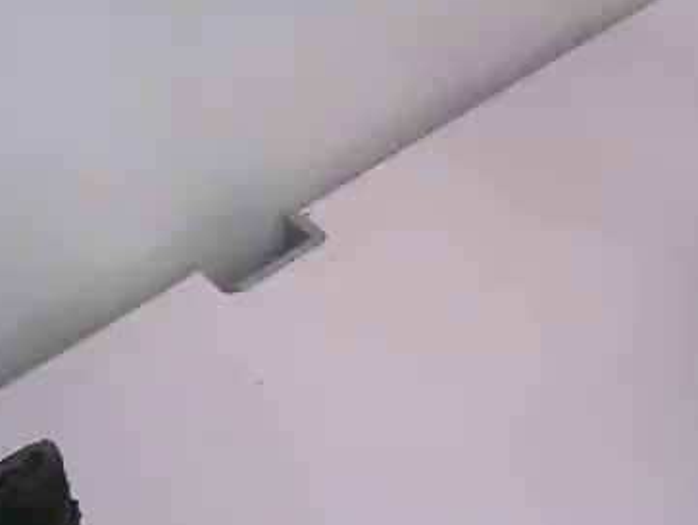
| distance camera to the spot at column 247, row 450 | 337 mm |
| distance from camera to the spot at column 197, row 506 | 321 mm |
| distance between the spot at column 197, row 506 and the spot at column 329, row 506 | 54 mm |
| deeper object, the spot at column 354, row 183 vs the spot at column 362, row 354 | the spot at column 354, row 183 |
